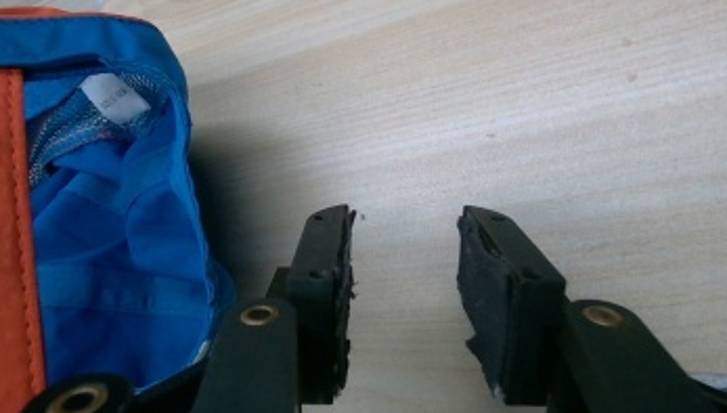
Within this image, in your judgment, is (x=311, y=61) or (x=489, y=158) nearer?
(x=489, y=158)

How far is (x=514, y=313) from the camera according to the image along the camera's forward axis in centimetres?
7.2

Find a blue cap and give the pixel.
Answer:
(80, 223)

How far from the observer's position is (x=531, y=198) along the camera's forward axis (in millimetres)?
128

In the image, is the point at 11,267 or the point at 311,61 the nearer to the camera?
the point at 11,267

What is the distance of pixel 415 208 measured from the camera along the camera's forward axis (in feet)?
0.460

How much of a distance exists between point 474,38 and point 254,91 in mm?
87

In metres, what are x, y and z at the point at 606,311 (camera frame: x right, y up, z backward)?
(0.038, -0.016, -0.070)

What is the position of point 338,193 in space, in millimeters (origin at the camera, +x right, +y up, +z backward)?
(-8, 4, -153)

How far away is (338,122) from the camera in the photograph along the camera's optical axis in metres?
0.162

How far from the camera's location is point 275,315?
70 millimetres

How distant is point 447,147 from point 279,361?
9.9 centimetres

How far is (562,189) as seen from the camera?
125mm

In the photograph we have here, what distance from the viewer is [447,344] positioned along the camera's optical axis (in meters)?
0.124

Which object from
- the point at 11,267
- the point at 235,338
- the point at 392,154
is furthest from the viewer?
the point at 392,154

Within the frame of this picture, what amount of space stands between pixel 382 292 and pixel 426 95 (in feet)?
0.217

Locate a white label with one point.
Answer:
(118, 93)

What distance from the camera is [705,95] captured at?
0.119 m

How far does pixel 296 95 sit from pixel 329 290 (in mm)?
116
